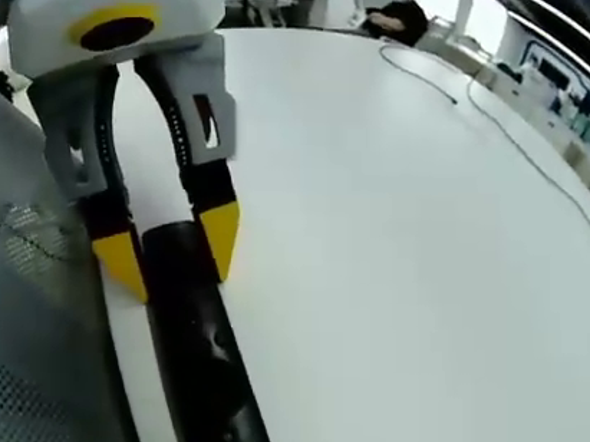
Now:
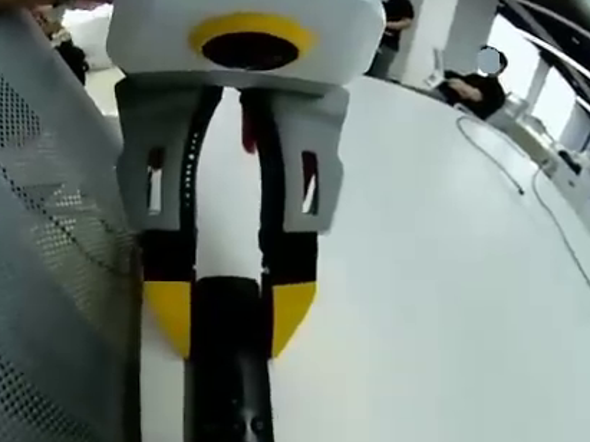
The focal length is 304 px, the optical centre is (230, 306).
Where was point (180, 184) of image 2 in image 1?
[98, 152]
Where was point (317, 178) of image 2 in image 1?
[213, 114]
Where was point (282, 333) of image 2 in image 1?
[222, 256]
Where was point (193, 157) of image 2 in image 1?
[103, 127]
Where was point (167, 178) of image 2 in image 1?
[87, 151]
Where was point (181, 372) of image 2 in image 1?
[145, 318]
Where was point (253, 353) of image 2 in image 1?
[204, 283]
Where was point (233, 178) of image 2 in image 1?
[162, 144]
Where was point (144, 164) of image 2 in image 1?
[66, 146]
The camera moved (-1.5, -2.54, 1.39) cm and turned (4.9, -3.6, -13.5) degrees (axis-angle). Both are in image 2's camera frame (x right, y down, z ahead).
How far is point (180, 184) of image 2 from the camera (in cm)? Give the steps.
In image 1: (98, 152)
Lens distortion: too large to triangulate
Depth by eye ≈ 10.8 cm
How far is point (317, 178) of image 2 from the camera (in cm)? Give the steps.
In image 1: (213, 114)
Lens distortion: too large to triangulate
Depth by eye ≈ 10.7 cm
